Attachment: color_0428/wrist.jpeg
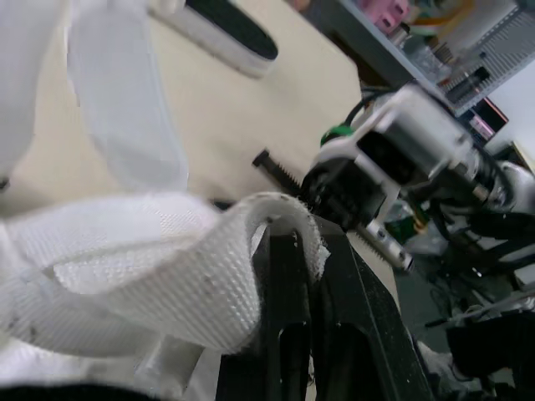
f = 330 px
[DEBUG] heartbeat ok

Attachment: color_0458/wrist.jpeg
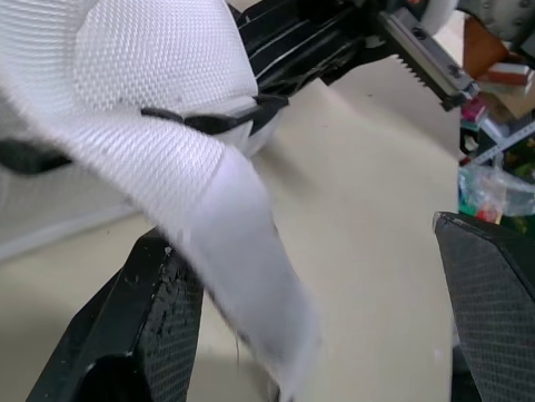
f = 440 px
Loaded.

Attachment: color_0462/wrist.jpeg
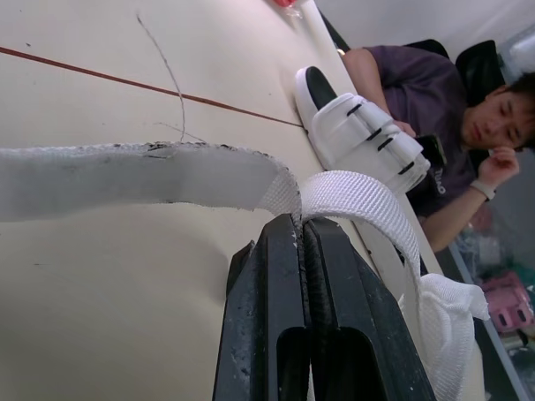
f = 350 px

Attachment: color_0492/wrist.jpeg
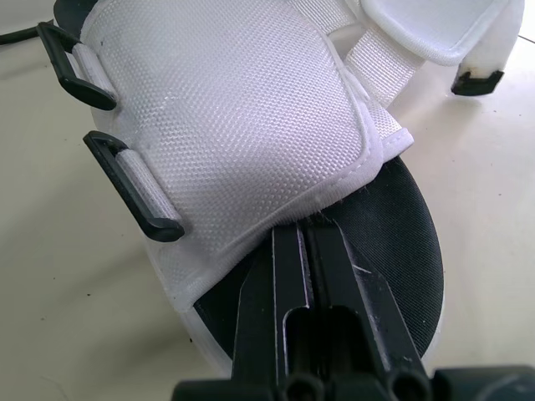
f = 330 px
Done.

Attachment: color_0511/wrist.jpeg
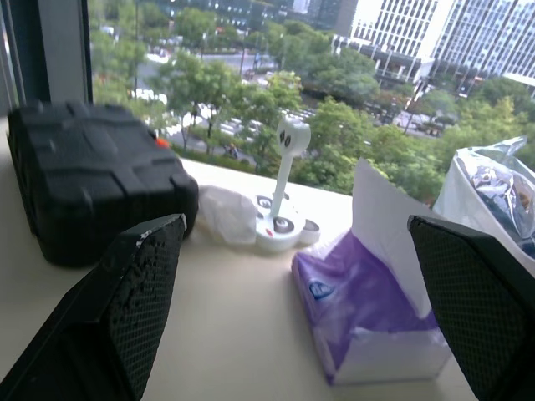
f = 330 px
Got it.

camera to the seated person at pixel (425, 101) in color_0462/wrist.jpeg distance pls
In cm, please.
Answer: Approximately 91.9 cm
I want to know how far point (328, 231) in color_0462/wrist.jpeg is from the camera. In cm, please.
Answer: Approximately 8.0 cm
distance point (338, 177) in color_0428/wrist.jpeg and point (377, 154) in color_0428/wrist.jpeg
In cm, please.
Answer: Approximately 2.5 cm
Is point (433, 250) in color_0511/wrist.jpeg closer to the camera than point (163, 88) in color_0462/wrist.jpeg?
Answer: Yes
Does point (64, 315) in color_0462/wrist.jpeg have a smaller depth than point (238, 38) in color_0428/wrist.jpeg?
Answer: Yes
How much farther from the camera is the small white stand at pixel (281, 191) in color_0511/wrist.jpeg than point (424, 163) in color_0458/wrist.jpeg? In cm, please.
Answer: 19.1 cm
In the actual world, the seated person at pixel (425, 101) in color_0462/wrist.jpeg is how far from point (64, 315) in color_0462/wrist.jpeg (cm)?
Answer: Approximately 100.3 cm
